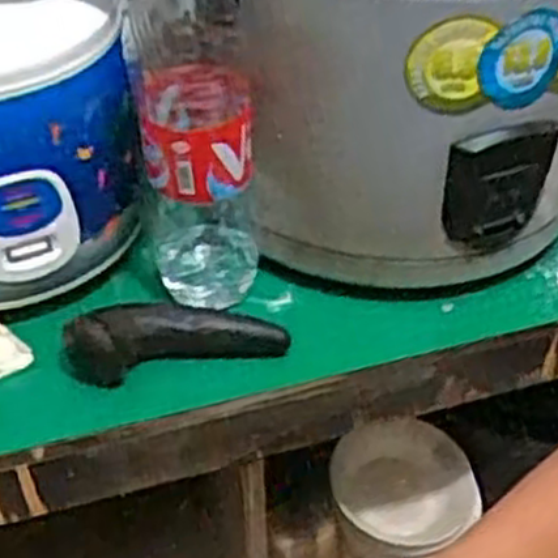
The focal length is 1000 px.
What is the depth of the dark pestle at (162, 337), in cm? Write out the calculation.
Opposite edges: (66, 364), (283, 326)
Physical size ≈ 17.9 cm
Size in pixels = √((283 − 66)² + (364 − 326)²) = 220 px
Depth = focal length × physical size / size in pixels = 1000 × 17.9 / 220 = 81.4 cm
